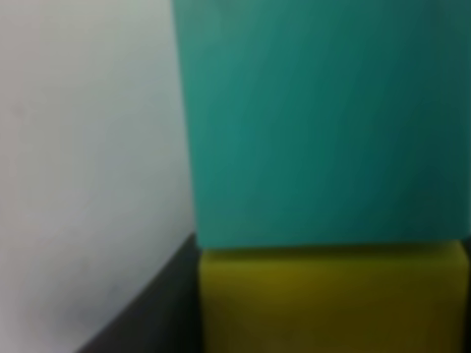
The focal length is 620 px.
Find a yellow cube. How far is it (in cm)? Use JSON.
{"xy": [334, 297], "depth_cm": 10.3}
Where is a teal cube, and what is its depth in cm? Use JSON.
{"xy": [326, 94], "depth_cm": 9.3}
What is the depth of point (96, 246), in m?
0.139
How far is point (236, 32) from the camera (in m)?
0.088
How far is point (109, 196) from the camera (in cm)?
13.4
